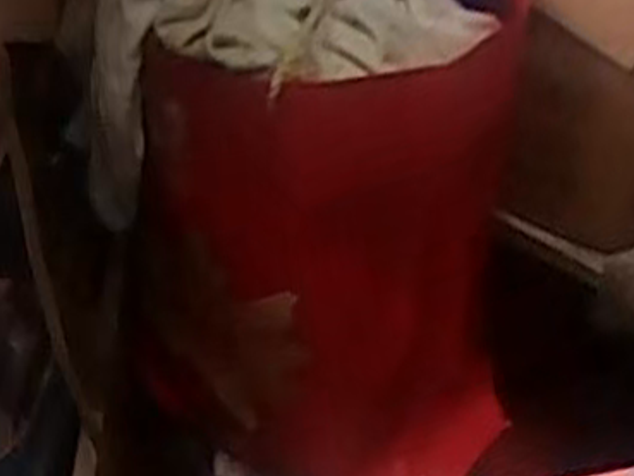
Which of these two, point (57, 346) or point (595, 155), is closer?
point (57, 346)

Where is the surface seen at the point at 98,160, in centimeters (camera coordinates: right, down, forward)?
(-13.7, -4.9, 78.1)

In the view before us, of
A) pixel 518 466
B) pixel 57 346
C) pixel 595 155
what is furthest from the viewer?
pixel 518 466

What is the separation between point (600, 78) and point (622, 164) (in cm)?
9.6

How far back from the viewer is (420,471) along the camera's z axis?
0.945 meters

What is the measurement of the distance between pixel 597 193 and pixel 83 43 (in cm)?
38.3

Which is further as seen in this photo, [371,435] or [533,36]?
[371,435]

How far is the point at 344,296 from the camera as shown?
0.819 meters

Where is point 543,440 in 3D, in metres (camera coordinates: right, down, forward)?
(0.170, 0.153, 0.963)

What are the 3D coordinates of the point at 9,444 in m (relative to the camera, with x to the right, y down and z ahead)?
(-0.178, 0.120, 0.715)

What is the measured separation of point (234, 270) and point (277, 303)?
0.034 meters

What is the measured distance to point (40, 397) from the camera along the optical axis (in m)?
0.743

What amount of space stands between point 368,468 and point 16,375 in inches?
12.01

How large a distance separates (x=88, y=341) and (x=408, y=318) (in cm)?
26.8

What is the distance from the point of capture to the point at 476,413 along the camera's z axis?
946 millimetres

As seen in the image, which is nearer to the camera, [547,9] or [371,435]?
[547,9]

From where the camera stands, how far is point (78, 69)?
0.795 meters

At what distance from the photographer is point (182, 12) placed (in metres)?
0.718

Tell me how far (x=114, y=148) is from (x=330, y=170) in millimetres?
154

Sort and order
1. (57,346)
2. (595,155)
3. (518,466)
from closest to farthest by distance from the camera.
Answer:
(57,346)
(595,155)
(518,466)

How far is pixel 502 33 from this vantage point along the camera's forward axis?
28.99 inches

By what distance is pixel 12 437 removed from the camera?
71.7 cm

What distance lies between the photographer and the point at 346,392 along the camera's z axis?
88.1 cm
